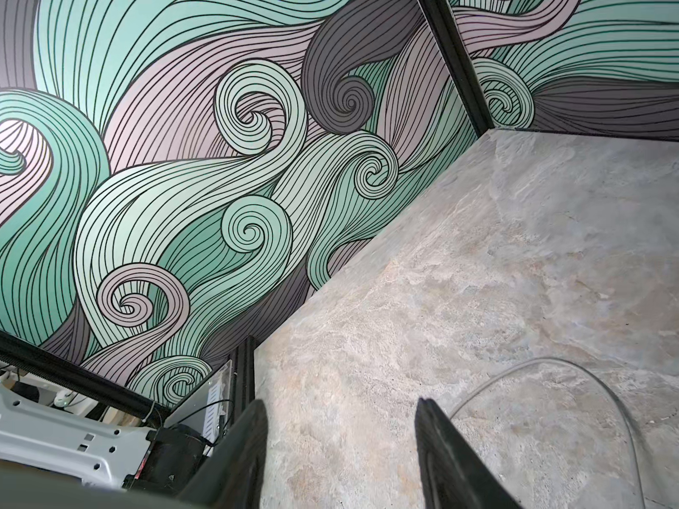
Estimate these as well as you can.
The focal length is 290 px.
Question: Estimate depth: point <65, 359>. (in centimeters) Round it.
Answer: 63 centimeters.

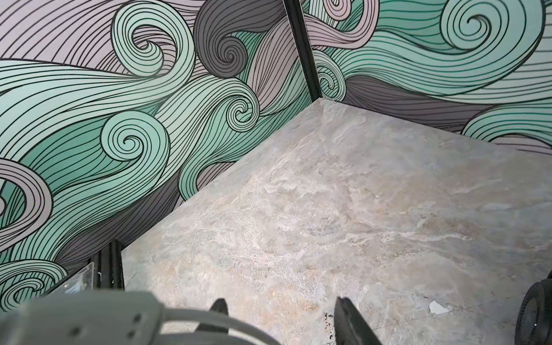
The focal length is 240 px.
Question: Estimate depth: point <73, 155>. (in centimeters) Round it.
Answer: 55 centimeters.

